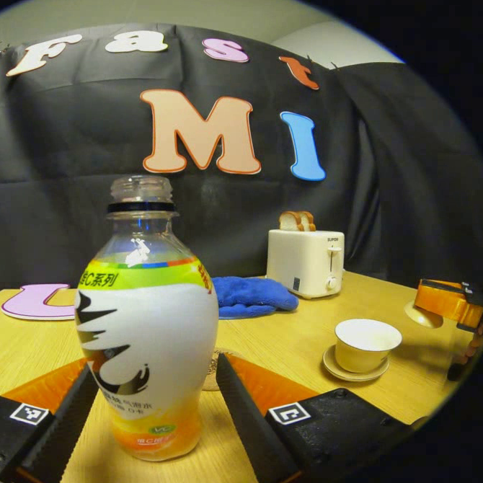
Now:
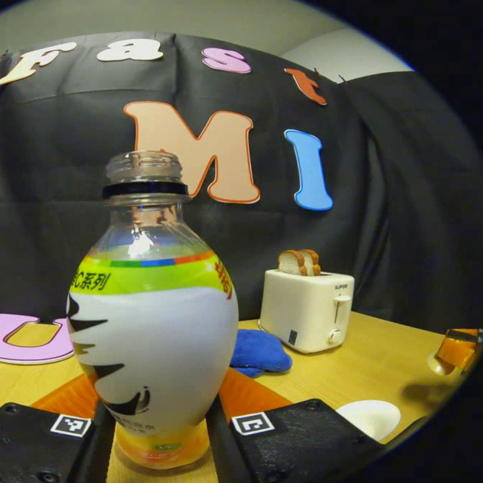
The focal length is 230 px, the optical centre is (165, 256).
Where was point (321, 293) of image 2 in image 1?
[317, 245]
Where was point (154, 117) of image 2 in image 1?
[167, 103]
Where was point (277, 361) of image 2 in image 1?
[286, 299]
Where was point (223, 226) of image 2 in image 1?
[230, 193]
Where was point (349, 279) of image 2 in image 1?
[340, 234]
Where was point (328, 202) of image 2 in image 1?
[321, 174]
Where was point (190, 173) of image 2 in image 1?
[200, 149]
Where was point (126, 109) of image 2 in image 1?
[142, 96]
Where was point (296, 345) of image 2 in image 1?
[300, 291]
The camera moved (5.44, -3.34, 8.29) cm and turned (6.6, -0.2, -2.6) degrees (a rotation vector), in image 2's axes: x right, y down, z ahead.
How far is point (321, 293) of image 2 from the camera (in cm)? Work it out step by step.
In image 1: (317, 245)
Lens distortion: too large to triangulate
Estimated depth ≈ 31.3 cm
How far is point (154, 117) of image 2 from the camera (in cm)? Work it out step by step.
In image 1: (167, 103)
Lens distortion: too large to triangulate
Estimated depth ≈ 51.1 cm
